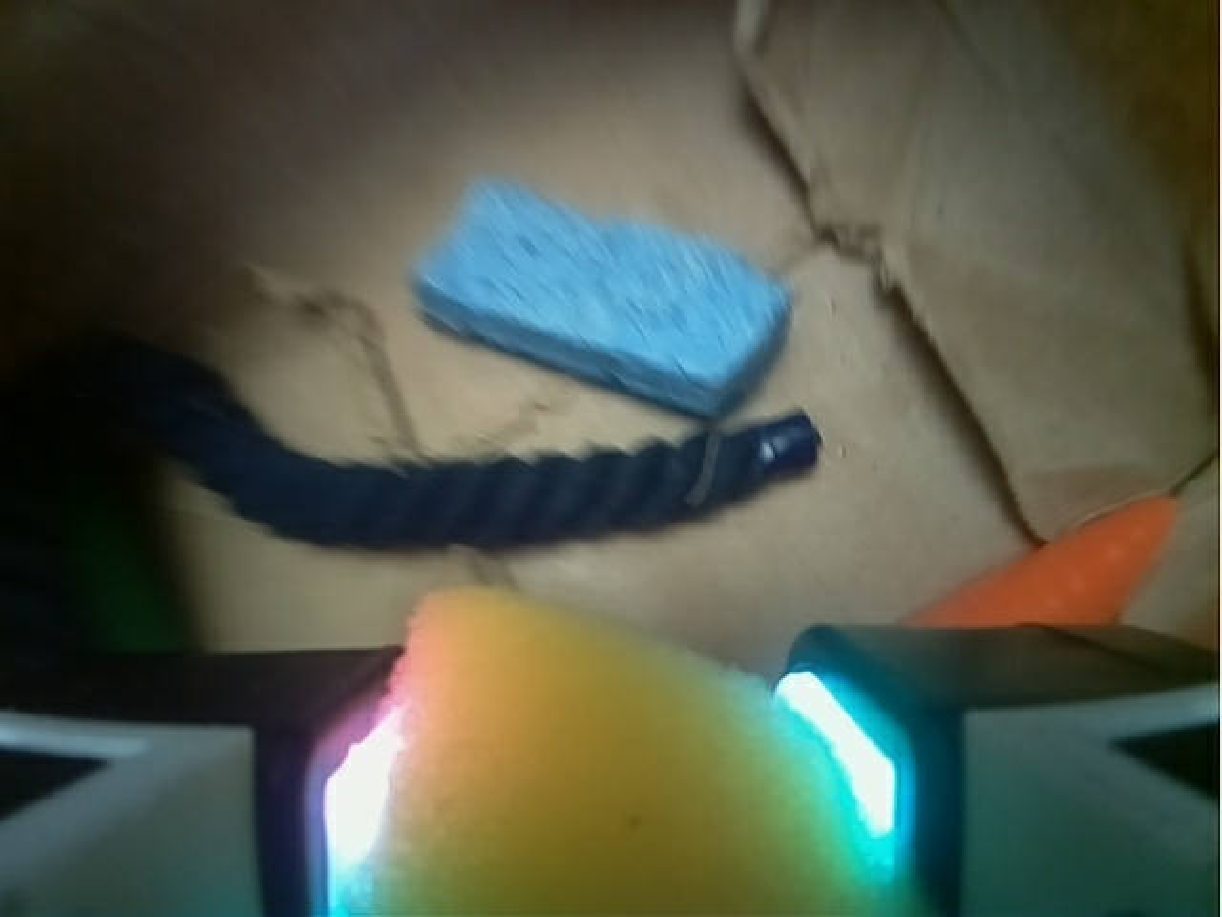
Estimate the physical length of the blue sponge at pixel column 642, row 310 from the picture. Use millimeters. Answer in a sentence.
The actual length of the blue sponge at pixel column 642, row 310 is close to 70 mm.
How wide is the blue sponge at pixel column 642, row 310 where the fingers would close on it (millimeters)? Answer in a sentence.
The real width of the blue sponge at pixel column 642, row 310 is roughly 31 mm.
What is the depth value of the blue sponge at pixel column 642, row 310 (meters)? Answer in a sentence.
Relative to the camera, the blue sponge at pixel column 642, row 310 sits at a depth of 0.118 m.
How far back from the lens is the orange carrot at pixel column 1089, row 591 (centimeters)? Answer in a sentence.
The orange carrot at pixel column 1089, row 591 has a depth from the camera of 9.6 cm.
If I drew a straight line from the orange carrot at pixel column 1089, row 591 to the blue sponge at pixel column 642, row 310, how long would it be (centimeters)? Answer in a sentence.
The blue sponge at pixel column 642, row 310 lies at a distance from the orange carrot at pixel column 1089, row 591 of about 8.9 cm.
